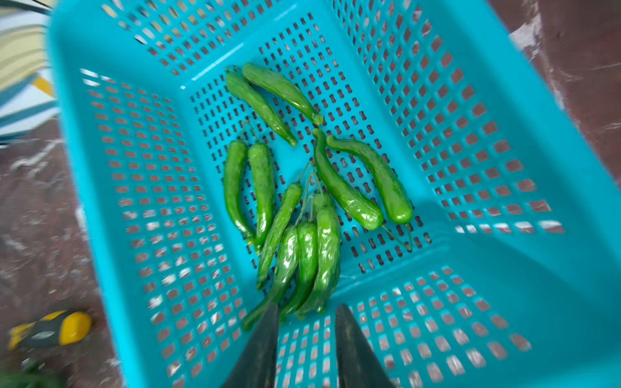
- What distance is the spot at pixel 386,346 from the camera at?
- 14.0 cm
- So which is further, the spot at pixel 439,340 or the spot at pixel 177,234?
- the spot at pixel 177,234
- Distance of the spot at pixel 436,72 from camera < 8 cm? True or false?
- false
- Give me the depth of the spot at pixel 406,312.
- 15.4 cm
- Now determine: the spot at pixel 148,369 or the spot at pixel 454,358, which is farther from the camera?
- the spot at pixel 148,369
